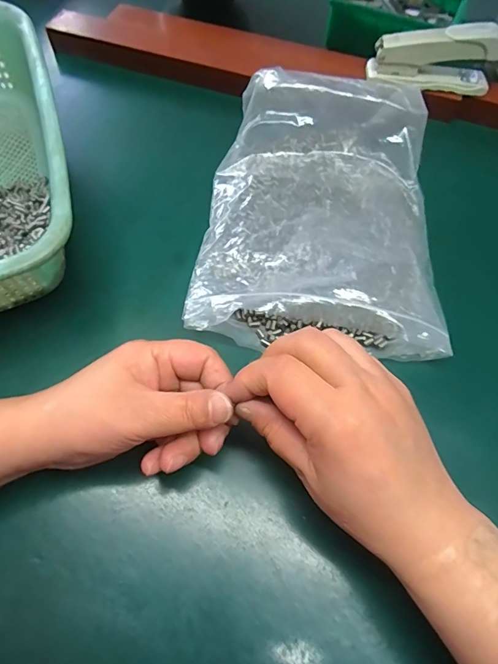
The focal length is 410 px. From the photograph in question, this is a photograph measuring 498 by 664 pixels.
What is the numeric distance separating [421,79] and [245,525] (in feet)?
1.49

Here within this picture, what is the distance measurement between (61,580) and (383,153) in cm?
41.0

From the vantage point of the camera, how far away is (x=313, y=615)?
0.745 feet

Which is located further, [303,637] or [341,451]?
[303,637]

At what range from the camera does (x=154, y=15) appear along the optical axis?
1.737 ft

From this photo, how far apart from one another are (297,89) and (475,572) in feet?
1.17

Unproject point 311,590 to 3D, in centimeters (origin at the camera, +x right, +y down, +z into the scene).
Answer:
(3.5, 14.5, 23.3)

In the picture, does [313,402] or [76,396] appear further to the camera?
[76,396]

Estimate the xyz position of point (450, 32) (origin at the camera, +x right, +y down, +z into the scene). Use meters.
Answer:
(0.195, -0.290, 0.402)

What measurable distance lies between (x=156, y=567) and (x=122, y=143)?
50.9 cm

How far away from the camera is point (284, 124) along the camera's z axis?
368 mm

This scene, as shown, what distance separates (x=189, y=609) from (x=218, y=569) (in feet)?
0.08

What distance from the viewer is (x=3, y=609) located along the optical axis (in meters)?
0.22

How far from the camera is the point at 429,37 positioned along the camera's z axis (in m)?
0.40

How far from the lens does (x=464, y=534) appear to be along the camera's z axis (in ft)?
0.61

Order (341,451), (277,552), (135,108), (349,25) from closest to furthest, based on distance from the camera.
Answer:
(341,451) → (277,552) → (349,25) → (135,108)

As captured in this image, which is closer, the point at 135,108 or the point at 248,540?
the point at 248,540

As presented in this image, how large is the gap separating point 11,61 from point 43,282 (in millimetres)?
247

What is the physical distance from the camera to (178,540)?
0.792ft

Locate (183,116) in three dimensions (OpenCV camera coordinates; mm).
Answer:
(-84, -278, 535)

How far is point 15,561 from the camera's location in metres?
0.23

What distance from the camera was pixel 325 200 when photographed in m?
0.38

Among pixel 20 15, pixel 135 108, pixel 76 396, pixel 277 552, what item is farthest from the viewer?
pixel 135 108
